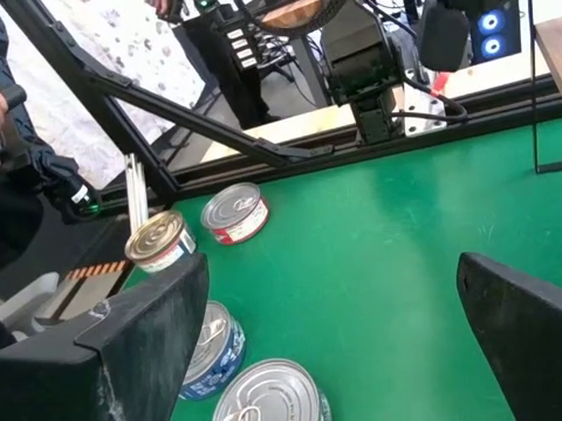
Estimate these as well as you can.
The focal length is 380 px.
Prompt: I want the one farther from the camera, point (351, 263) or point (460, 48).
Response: point (351, 263)

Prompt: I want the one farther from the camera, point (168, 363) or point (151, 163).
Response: point (151, 163)

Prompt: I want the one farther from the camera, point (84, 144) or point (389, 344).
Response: point (84, 144)

